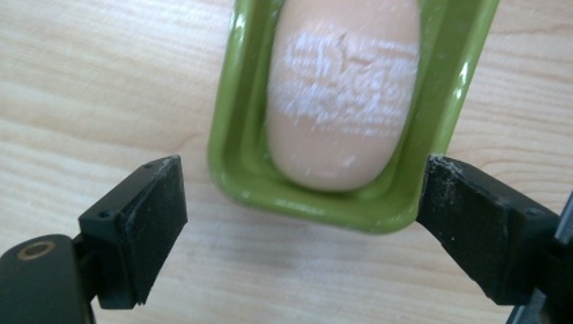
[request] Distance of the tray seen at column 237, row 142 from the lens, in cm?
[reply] 12.1 cm
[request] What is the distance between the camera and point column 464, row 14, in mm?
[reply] 118 mm
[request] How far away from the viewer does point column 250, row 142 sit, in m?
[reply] 0.128 m
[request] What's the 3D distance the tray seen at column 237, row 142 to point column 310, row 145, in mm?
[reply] 30 mm
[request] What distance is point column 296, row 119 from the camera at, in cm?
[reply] 11.2 cm
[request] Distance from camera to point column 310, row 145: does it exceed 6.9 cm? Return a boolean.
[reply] true
